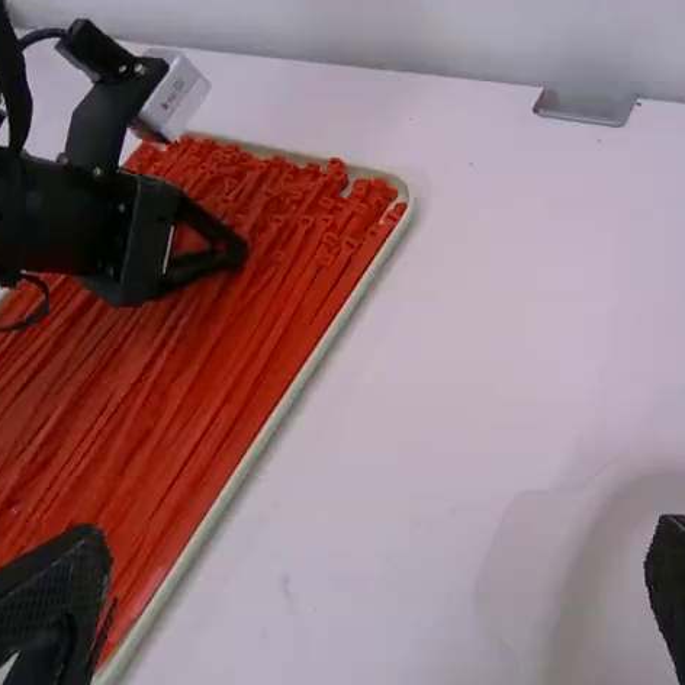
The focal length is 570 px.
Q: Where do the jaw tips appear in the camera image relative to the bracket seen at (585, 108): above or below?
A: Below
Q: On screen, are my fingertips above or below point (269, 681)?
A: Above
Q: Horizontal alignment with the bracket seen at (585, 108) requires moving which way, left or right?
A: right
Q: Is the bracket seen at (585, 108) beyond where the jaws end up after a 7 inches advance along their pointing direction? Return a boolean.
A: True
